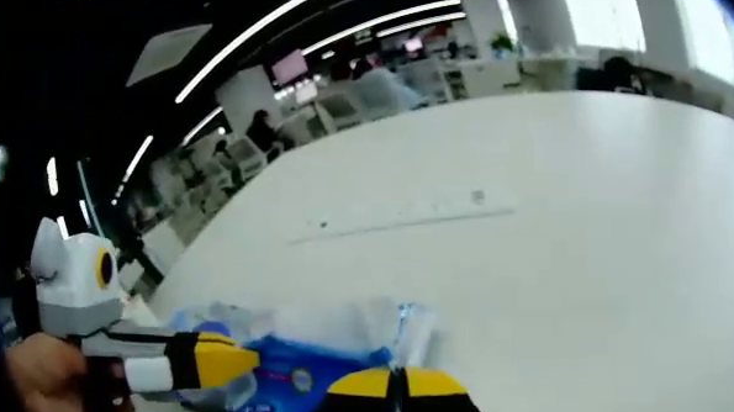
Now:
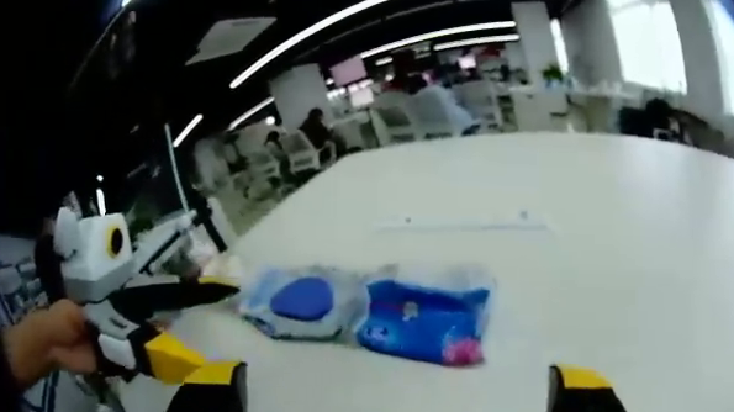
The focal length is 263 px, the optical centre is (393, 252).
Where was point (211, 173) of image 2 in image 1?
[170, 192]
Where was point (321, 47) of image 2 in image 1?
[263, 47]
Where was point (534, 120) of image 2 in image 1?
[487, 92]
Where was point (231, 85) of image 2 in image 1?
[176, 100]
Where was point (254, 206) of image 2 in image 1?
hidden
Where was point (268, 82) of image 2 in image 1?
[215, 90]
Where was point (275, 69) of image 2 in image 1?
[220, 77]
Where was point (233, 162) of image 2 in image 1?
[190, 177]
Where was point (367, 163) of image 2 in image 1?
[298, 160]
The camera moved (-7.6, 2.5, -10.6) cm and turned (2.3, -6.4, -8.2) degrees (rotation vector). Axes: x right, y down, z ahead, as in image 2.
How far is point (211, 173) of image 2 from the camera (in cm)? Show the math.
Match in image 1: (170, 192)
Lens distortion: too large to triangulate
Depth ≈ 417.0 cm
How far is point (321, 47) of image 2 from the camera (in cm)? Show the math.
Match in image 1: (263, 47)
Lens distortion: too large to triangulate
Depth ≈ 390.6 cm
